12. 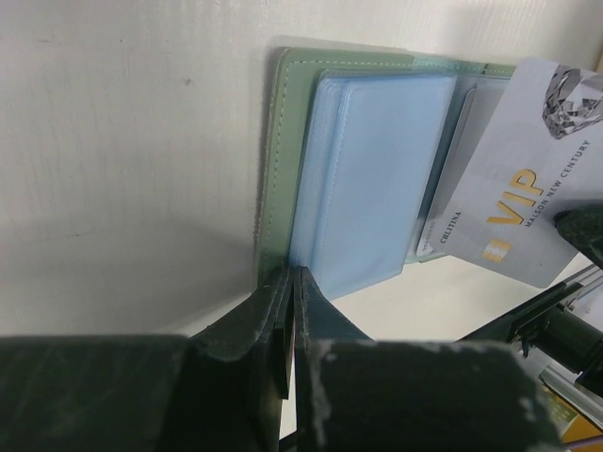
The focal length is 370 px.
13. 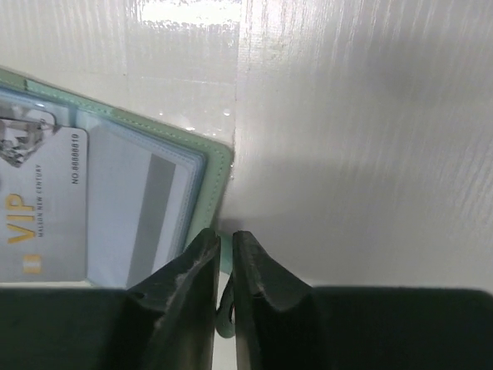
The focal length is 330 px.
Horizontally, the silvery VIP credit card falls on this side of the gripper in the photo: left
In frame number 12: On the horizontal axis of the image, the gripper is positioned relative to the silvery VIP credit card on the left.
